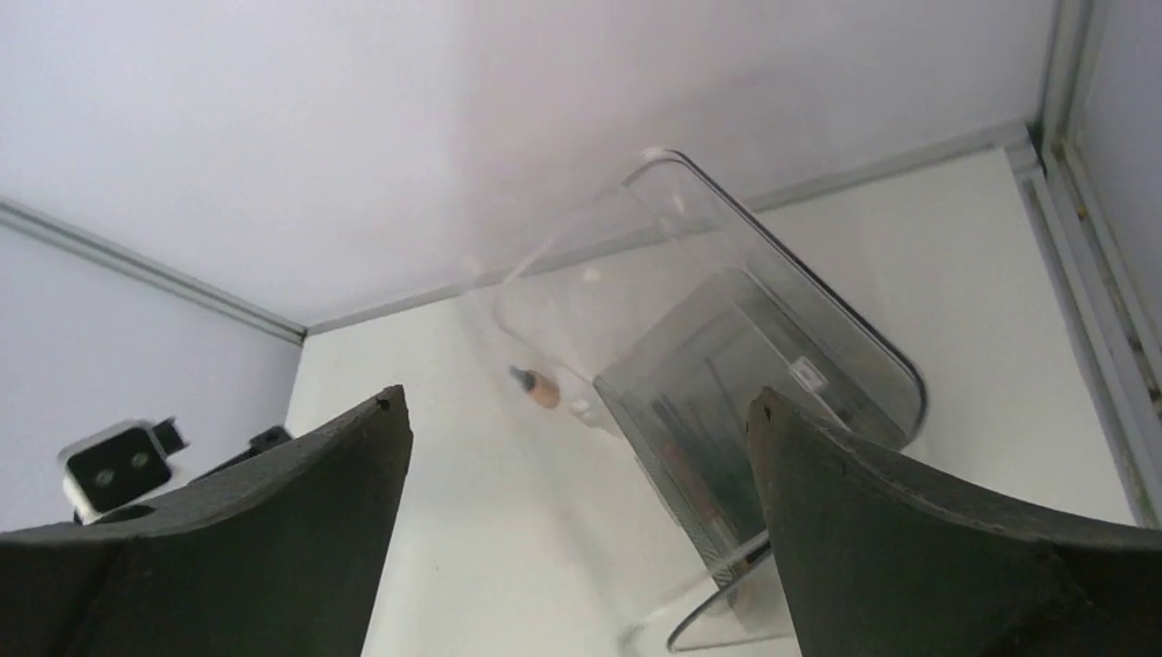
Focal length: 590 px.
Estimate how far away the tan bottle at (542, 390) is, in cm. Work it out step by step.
Physical size ≈ 6.5 cm
Edge pixels: (522, 370), (556, 404)
Size in pixels = sqrt((556 - 522)^2 + (404 - 370)^2) = 48 px
Depth = focal length * physical size / size in pixels = 590 * 6.5 / 48 = 79.9 cm
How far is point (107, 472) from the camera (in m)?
0.333
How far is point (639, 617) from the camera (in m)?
0.601
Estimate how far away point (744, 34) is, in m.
0.532
